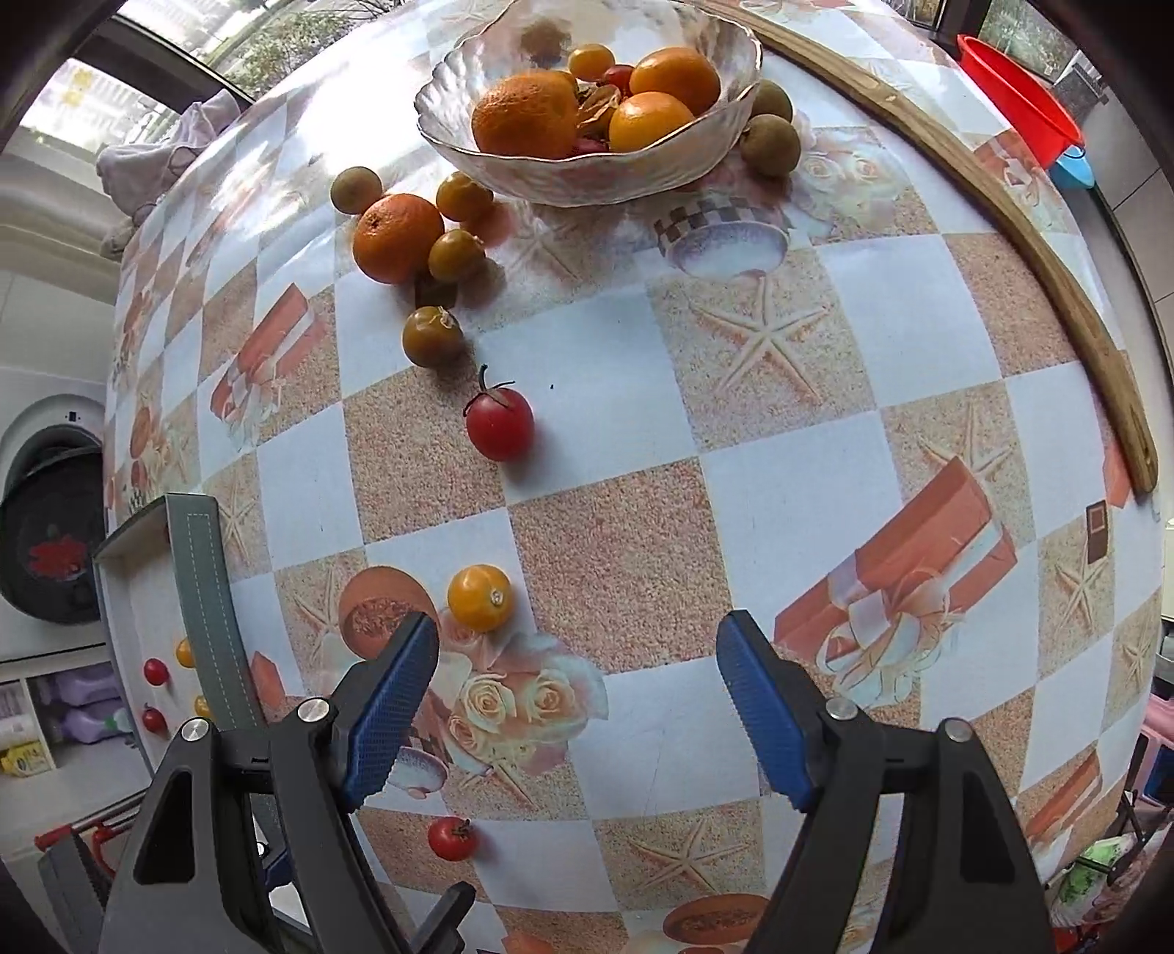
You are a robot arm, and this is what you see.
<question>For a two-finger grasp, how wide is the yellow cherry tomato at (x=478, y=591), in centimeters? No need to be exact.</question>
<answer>2cm.</answer>
